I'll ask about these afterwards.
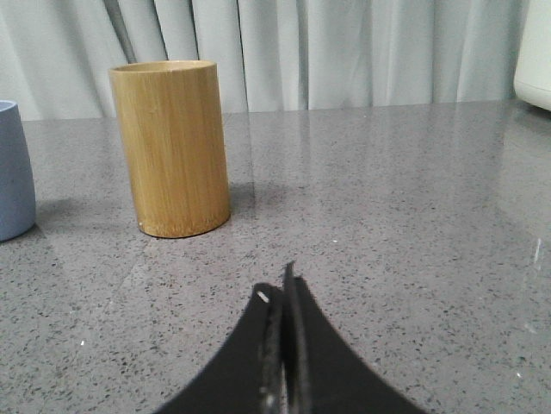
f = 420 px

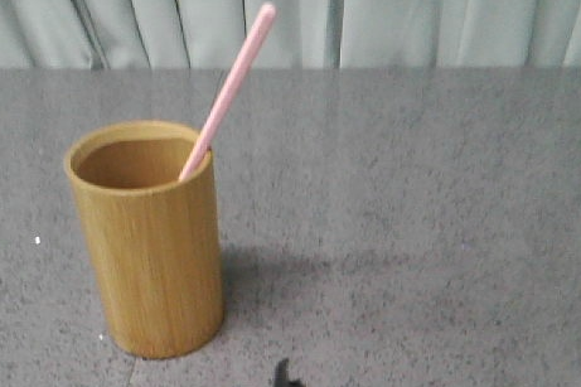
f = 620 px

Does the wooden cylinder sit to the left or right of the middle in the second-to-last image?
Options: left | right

left

